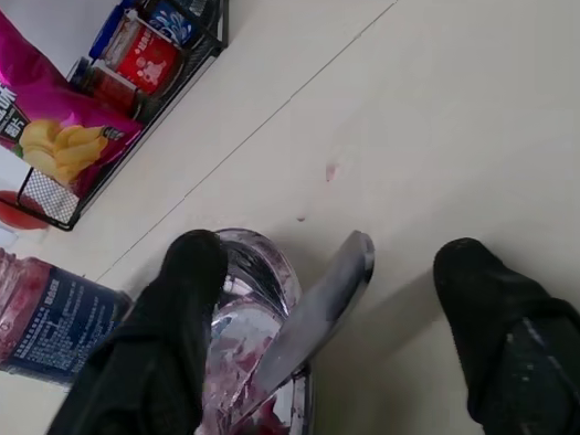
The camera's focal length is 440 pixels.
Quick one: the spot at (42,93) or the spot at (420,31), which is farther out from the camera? spot at (42,93)
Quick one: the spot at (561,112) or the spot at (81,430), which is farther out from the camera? spot at (561,112)
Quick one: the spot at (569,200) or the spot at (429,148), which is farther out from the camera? spot at (429,148)
